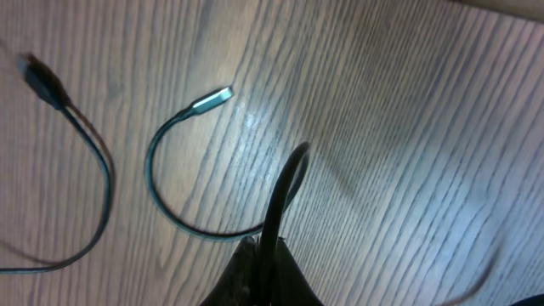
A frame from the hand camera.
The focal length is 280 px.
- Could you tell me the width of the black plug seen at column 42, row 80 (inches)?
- 0.8 in, roughly.
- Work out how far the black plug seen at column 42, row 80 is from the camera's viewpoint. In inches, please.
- Looks like 8.2 in.
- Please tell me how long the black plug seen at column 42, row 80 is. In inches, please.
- It's about 1.9 in long.
